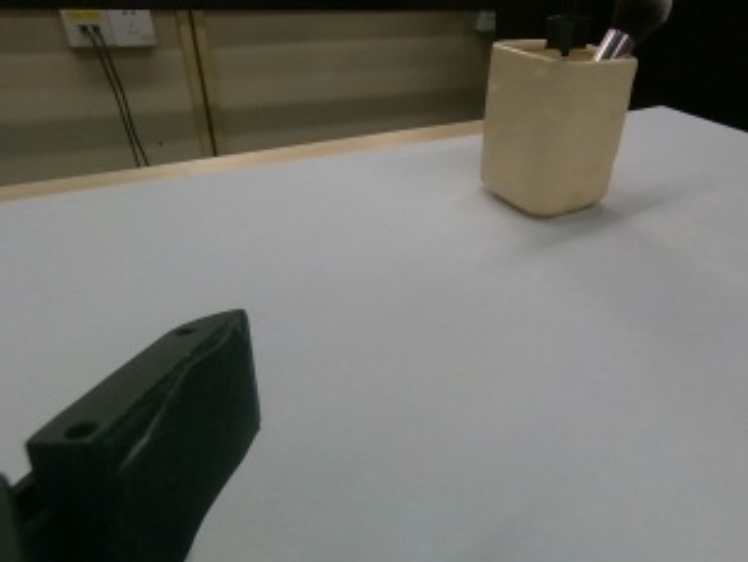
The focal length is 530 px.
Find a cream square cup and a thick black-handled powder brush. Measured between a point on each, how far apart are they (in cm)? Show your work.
Cream square cup: pixel (557, 99), depth ≈ 33.7 cm
Thick black-handled powder brush: pixel (636, 28), depth ≈ 35.2 cm
Gap across the image ≈ 7.8 cm
Depth gap = 35.2 - 33.7 = 1.5 cm
Distance = √(gap across the image² + depth gap²) = √(7.8² + 1.5²) = 7.9 cm
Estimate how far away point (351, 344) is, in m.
0.26
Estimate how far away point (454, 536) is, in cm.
17.8
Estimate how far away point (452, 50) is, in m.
1.76
